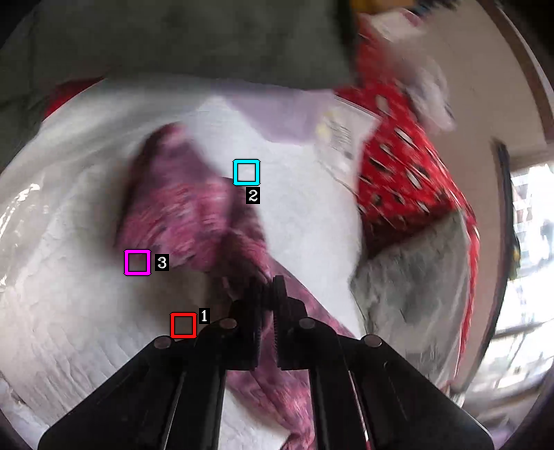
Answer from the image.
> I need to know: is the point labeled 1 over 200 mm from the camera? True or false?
False.
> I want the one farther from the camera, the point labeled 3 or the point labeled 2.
The point labeled 2.
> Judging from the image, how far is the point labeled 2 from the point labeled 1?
About 157 mm.
